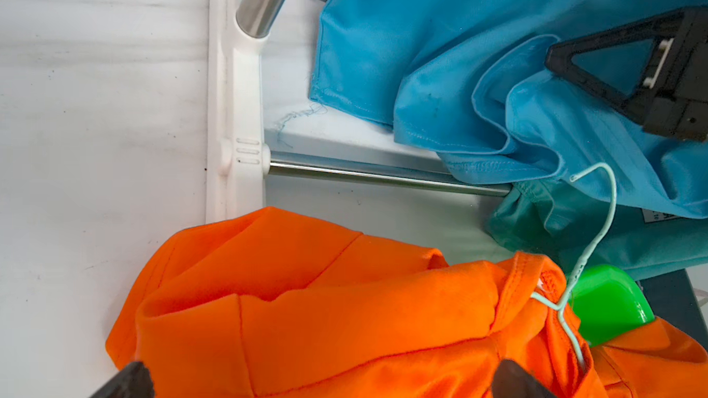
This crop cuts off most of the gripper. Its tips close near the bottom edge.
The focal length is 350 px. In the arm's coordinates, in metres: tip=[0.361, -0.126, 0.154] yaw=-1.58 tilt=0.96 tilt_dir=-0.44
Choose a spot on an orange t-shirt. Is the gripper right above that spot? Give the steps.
Orange t-shirt: at (320, 346)
Spot straight below the gripper: (287, 373)
Error right in the picture ≈ 0.013 m
Error up in the picture ≈ 0.007 m
Picture right, in the arm's axes = (cos(yaw), sin(yaw)) = (cos(-1.58), sin(-1.58)) = (-0.009, -1.000)
Picture up, in the arm's axes = (-sin(yaw), cos(yaw)) = (1.000, -0.009)
Move = error right · picture right + error up · picture up = 0.013 · (-0.009, -1.000) + 0.007 · (1.000, -0.009) = (0.007, -0.013) m
New position = tip + move = (0.361, -0.126) + (0.007, -0.013) = (0.368, -0.139) m
Length of the move = √(0.007² + (-0.013)²) = 0.015 m
Lined up (within 0.02 m)? 0.015 < 0.02, so yes
